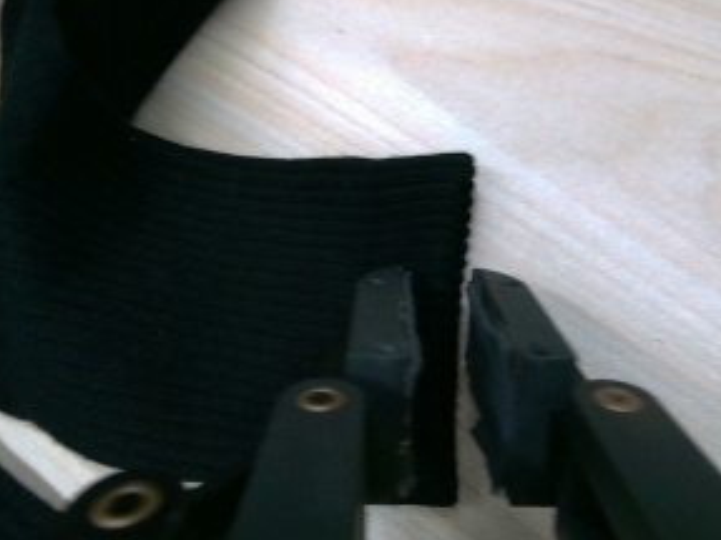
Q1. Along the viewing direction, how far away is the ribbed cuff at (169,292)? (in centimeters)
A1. About 11.5 centimeters

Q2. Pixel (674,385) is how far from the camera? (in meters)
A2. About 0.102 meters

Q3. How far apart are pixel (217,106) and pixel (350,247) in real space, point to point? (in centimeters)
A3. About 6.6 centimeters

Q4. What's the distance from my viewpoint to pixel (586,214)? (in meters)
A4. About 0.116 meters

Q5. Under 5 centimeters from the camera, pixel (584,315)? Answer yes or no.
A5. No

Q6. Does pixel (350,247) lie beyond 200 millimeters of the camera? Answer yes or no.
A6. No

